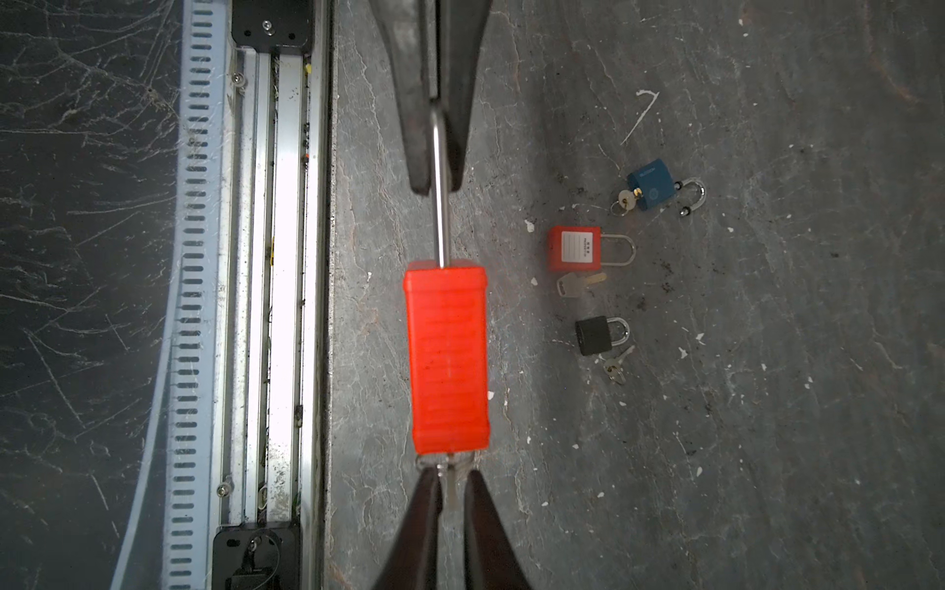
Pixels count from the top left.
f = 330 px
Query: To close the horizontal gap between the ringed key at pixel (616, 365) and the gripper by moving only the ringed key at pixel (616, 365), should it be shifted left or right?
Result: left
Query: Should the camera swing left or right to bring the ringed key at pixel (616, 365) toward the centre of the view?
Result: right
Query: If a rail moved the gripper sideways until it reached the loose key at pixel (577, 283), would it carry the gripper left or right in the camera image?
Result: right
